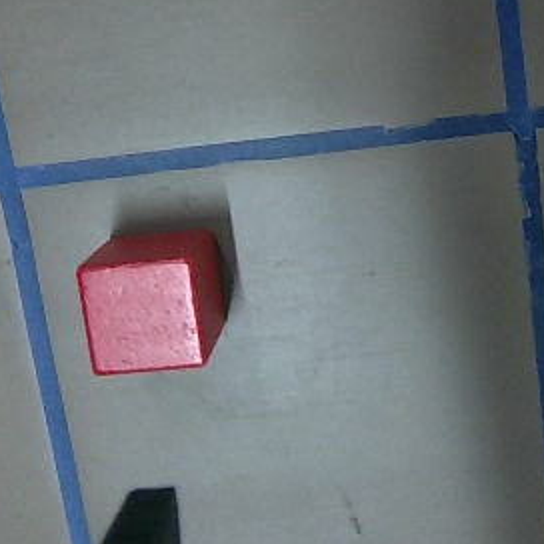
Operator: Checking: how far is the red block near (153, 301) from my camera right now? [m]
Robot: Roughly 0.389 m
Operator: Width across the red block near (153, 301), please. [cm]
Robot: Roughly 6.4 cm
